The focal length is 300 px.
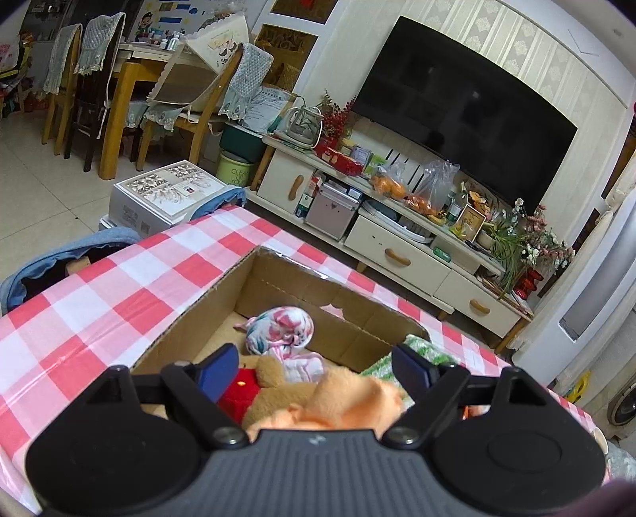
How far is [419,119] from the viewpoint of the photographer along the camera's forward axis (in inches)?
50.35

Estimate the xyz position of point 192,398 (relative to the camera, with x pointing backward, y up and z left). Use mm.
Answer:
(-73, -33, 34)

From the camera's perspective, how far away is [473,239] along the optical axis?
1.312m

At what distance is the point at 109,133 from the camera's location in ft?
3.482

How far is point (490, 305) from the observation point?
131.8cm

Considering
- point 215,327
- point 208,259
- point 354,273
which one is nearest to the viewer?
point 215,327

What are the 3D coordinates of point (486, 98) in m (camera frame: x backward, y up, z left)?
(-1.112, 0.920, -0.861)

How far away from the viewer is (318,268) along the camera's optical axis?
50.8 centimetres

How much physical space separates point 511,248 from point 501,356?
23.90 inches

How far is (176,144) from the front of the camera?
168.6 centimetres

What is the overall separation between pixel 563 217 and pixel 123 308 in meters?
1.935

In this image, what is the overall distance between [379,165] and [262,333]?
4.143 ft

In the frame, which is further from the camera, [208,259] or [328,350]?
[208,259]

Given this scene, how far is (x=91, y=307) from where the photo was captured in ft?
0.797

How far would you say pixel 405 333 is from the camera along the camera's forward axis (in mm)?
300

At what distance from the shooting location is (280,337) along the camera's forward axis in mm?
282

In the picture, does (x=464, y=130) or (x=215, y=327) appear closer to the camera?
(x=215, y=327)

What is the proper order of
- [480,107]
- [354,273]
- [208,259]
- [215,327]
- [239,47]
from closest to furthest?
[215,327], [208,259], [354,273], [239,47], [480,107]

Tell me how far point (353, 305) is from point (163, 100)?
4.887ft

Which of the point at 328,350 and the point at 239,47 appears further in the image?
the point at 239,47

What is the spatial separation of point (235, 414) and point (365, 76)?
5.422 ft

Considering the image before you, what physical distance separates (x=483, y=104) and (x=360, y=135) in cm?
69.1

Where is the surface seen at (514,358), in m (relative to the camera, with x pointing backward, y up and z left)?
(-1.333, -0.432, -1.095)
